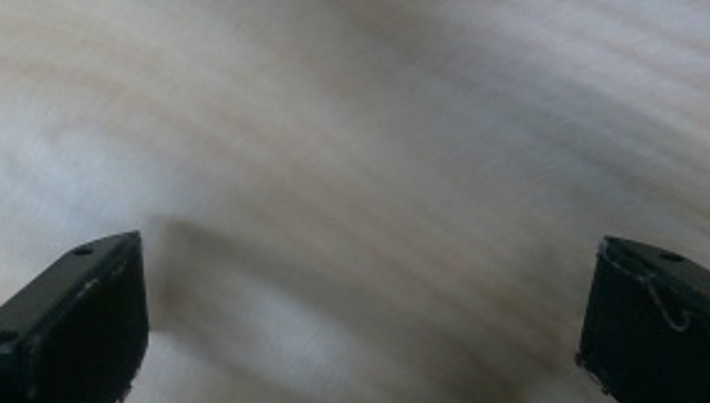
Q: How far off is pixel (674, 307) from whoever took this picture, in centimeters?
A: 7.5
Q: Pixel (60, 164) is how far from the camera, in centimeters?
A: 9.9
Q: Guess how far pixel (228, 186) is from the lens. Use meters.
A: 0.102
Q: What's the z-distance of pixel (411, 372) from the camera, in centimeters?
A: 10.6
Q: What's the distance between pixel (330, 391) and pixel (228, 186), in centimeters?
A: 4.5
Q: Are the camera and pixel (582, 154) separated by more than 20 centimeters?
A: no
